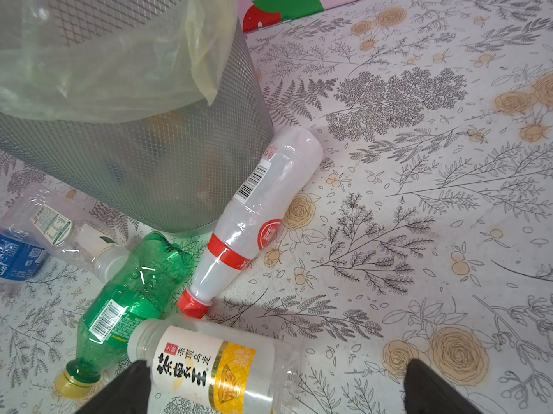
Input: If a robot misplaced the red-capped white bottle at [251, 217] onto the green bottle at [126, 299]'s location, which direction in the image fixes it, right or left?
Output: right
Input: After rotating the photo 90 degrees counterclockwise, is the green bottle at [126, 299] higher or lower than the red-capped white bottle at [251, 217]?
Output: lower
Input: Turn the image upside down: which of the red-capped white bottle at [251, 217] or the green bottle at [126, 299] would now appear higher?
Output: the green bottle
